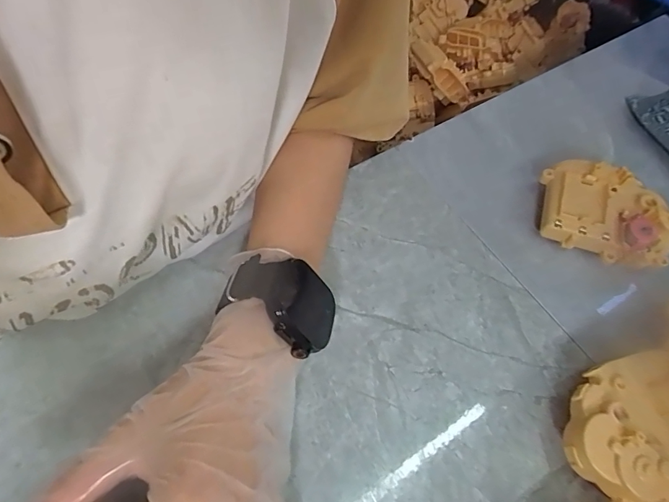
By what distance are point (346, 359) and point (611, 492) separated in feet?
0.527

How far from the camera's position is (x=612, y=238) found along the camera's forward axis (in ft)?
0.985

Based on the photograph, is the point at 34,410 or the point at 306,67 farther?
the point at 34,410

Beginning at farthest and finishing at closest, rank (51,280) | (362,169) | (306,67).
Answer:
(362,169)
(306,67)
(51,280)

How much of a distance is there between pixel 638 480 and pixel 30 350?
1.140 ft

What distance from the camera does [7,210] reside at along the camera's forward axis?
14.8cm

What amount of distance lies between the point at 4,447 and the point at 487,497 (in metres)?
0.268

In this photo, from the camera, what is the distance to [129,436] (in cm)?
19.8

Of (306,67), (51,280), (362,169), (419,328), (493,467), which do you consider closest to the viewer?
(51,280)

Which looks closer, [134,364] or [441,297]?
[134,364]

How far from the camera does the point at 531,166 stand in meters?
0.365

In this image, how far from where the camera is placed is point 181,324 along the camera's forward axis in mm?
284

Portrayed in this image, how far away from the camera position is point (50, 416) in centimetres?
25.4

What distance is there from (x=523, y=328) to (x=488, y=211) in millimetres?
99

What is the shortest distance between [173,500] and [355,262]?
181mm

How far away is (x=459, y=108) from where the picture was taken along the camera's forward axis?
50.8cm

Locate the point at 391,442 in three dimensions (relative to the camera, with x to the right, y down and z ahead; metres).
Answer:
(0.034, 0.113, 0.257)

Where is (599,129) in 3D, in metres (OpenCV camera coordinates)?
(0.264, -0.121, 0.416)

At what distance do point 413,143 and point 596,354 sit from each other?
212 mm

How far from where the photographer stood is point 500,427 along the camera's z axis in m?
0.265

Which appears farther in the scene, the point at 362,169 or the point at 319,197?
the point at 362,169

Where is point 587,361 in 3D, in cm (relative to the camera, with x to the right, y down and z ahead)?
(16.8, 7.3, 28.2)

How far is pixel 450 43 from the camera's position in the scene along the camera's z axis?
545 mm
